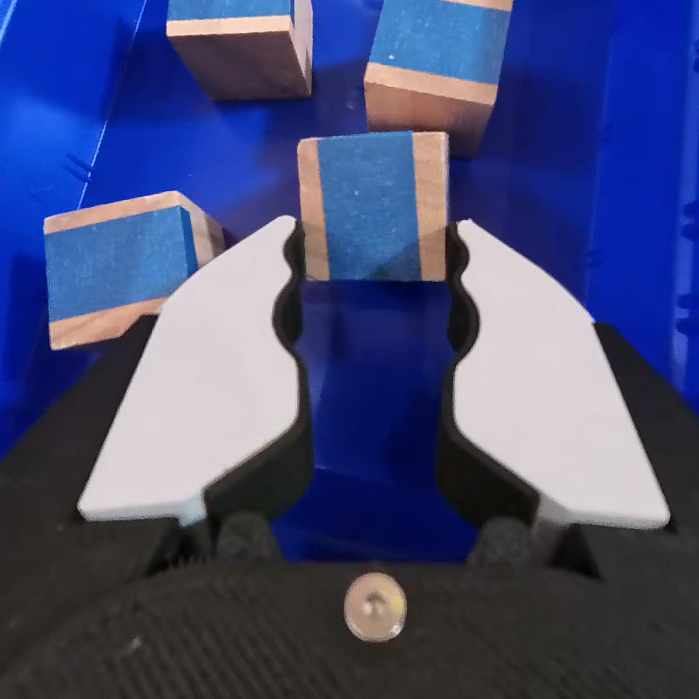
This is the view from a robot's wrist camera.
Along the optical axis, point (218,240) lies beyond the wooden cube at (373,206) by 4.6 cm.
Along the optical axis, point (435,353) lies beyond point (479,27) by 3.9 cm.
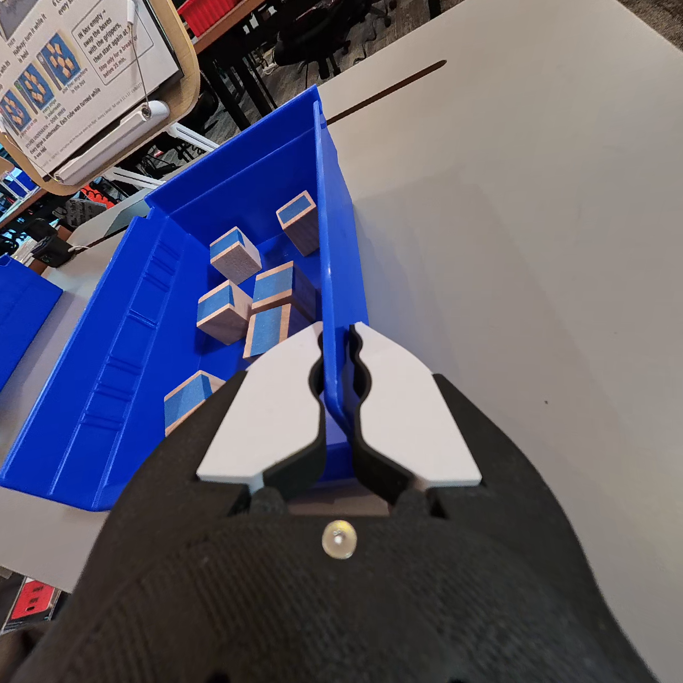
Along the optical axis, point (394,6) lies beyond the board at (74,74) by 240.0 cm.
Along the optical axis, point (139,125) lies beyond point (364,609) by 29.7 cm.
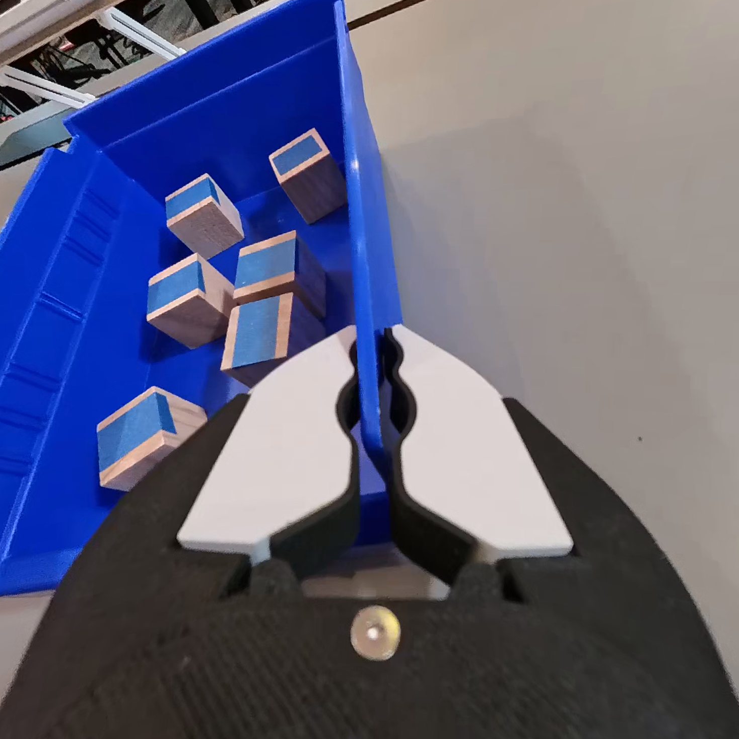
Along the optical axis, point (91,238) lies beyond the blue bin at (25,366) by 5.2 cm.
